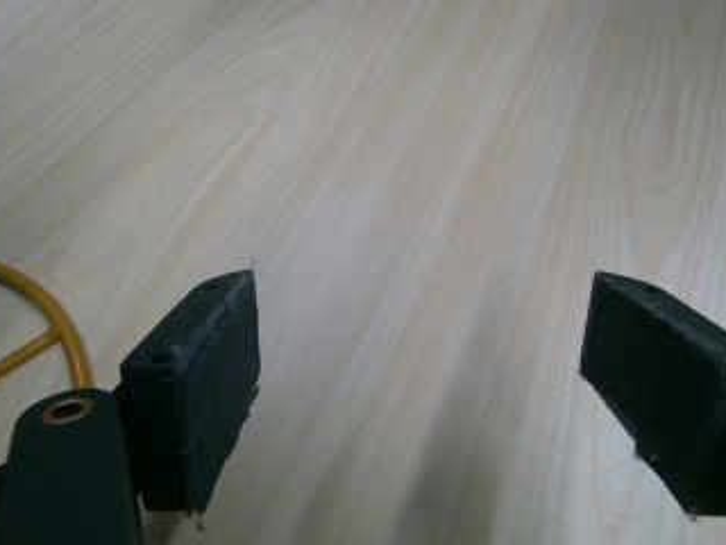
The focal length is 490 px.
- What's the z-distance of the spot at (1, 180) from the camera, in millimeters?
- I'd estimate 193 mm.
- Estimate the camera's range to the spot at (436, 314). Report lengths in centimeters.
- Somewhere near 15.6 cm.
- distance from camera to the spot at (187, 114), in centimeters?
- About 21.0 cm from the camera.
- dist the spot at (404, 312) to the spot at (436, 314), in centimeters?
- roughly 1.0 cm
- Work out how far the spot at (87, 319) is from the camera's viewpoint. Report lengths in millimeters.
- Approximately 159 mm.
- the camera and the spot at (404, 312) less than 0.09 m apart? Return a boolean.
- False
